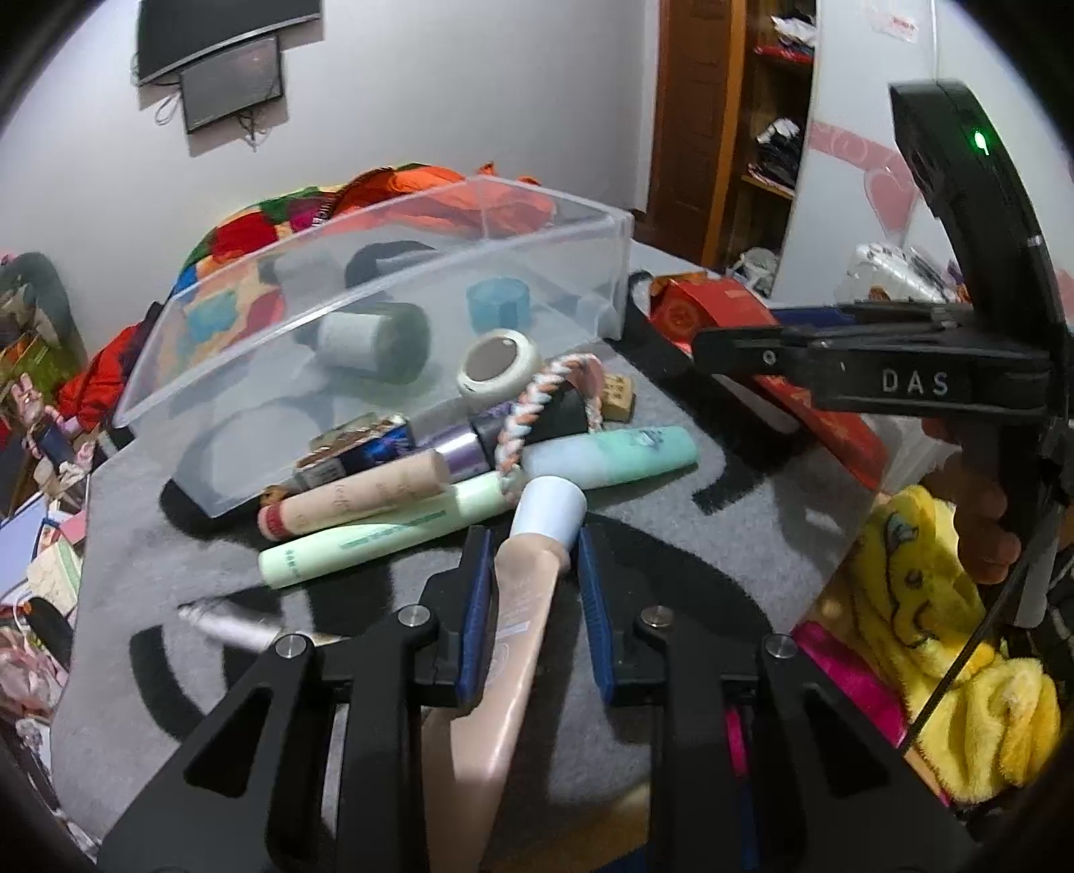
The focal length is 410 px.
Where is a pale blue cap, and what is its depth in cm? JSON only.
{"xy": [550, 512], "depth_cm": 11.7}
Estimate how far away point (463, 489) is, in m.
0.14
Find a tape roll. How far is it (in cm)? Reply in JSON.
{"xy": [497, 362], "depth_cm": 18.2}
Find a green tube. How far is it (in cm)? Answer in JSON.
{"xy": [376, 537], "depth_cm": 13.3}
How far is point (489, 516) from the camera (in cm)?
14.6
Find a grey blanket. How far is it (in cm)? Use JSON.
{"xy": [738, 537], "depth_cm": 13.9}
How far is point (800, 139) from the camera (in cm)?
92.8
